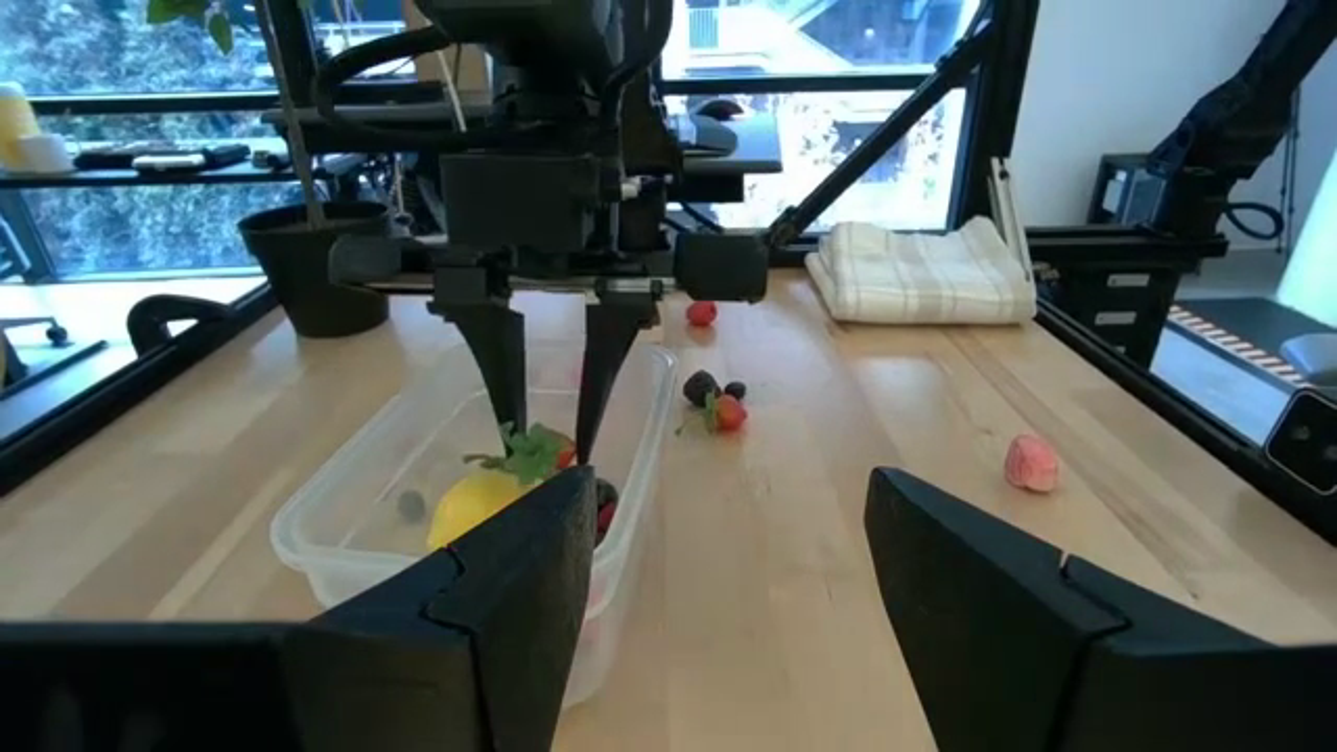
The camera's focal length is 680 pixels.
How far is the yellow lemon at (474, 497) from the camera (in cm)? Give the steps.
Actual size ≈ 4.1 cm
Edges: (431, 526), (512, 474)
Apparent size = √((512 − 431)² + (526 − 474)²) = 96 px
Distance = focal length × actual size / apparent size = 680 × 4.1 / 96 = 29.0 cm
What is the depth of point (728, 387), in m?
0.46
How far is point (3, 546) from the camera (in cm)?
33.6
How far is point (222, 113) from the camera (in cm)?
273.5
